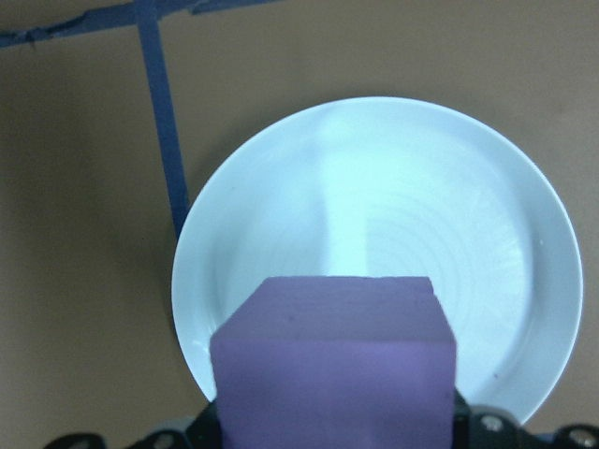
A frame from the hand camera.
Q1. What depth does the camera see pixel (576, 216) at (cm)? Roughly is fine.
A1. It's about 22cm away.

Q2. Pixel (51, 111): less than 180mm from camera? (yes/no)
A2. No

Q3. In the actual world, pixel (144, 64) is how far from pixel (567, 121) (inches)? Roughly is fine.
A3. Roughly 8in in a straight line.

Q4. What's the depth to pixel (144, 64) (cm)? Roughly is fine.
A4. Its depth is about 22cm.

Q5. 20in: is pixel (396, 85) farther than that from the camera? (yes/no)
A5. No

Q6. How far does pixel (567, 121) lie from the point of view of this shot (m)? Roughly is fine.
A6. Its depth is about 0.21m.

